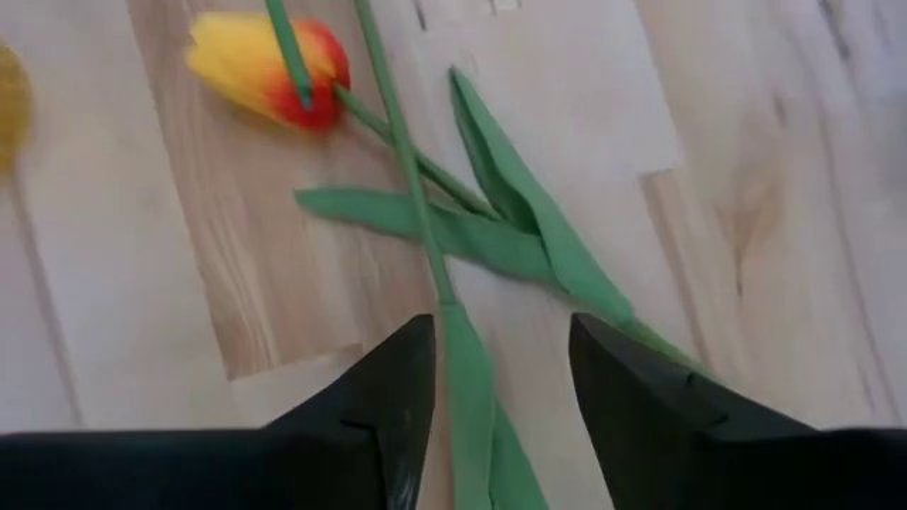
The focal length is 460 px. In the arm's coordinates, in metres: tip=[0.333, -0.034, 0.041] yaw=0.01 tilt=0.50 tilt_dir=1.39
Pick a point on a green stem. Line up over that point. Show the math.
Green stem: at (466, 371)
Where the gripper would land: (477, 329)
Gap right in the picture: about -0.003 m
Gap up in the picture: about -0.014 m
Picture right, in the arm's axes = (cos(yaw), sin(yaw)) = (cos(0.01), sin(0.01)) = (1.000, 0.010)
Picture up, in the arm's axes = (-sin(yaw), cos(yaw)) = (-0.010, 1.000)
Move = gap right * picture right + gap up * picture up = -0.003 * (1.000, 0.010) + (-0.014) * (-0.010, 1.000) = (-0.003, -0.014) m
Target = tip + move = (0.333, -0.034) + (-0.003, -0.014) = (0.330, -0.048) m
Length of the move = sqrt((-0.003)^2 + (-0.014)^2) = 0.014 m
Lined up to begin with (within 0.02 m)? 0.014 < 0.02, so yes
